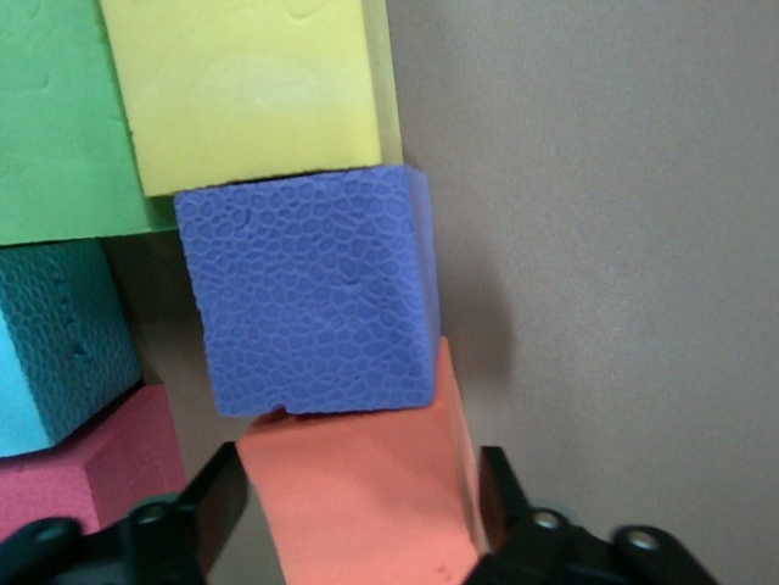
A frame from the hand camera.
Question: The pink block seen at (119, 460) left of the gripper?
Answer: Yep

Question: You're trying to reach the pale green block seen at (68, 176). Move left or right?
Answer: Left

